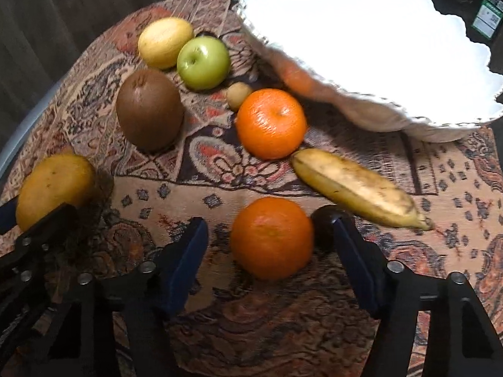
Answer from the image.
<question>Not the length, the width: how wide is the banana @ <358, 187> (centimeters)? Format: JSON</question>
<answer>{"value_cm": 2.9}</answer>
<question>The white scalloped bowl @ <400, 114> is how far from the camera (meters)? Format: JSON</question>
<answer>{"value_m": 0.106}</answer>
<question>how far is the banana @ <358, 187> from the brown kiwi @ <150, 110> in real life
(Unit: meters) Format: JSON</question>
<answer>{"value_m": 0.140}</answer>
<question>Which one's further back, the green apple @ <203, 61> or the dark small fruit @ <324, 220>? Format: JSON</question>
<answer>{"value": "green apple"}</answer>
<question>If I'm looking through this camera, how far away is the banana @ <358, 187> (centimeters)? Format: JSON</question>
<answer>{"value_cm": 13.3}</answer>
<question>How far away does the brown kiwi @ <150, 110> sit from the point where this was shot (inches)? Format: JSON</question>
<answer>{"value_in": 5.3}</answer>
